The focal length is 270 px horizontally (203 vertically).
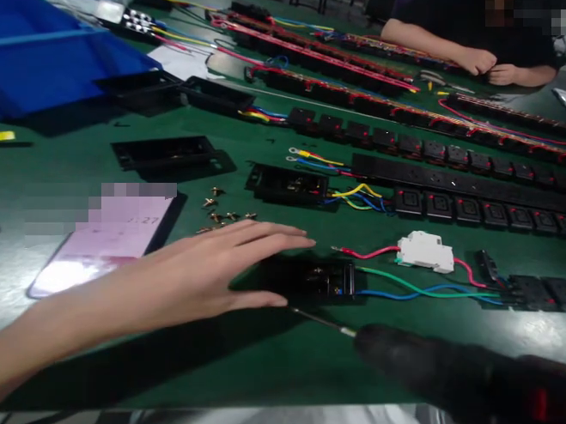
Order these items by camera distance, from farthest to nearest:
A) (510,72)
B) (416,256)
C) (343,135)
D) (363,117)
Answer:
(510,72)
(363,117)
(343,135)
(416,256)

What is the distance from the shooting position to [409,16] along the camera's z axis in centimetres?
86.4

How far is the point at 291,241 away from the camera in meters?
0.236

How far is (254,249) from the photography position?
219mm

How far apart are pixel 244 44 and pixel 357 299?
29.89 inches

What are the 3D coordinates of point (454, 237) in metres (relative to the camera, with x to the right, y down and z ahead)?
(0.277, 0.059, 0.387)

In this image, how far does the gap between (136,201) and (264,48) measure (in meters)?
0.562

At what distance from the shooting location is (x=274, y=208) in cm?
39.6

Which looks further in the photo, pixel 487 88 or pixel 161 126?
pixel 487 88

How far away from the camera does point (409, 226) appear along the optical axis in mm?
392

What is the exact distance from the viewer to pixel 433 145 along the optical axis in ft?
1.516

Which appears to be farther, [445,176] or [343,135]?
[343,135]

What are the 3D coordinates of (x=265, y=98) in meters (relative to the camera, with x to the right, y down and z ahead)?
(-0.035, -0.318, 0.569)

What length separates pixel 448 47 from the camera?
65.7cm

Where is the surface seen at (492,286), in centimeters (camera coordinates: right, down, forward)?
(29.8, 14.7, 33.3)

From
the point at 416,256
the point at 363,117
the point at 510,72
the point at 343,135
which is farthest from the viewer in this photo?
the point at 510,72

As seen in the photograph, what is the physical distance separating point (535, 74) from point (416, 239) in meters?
1.030

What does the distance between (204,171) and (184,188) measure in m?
0.044

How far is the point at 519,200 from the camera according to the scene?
392 mm

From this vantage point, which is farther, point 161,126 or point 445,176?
point 161,126

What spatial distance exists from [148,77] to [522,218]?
72.8 centimetres

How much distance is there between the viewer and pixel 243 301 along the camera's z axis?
23.3 centimetres

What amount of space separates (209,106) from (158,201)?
25.6cm
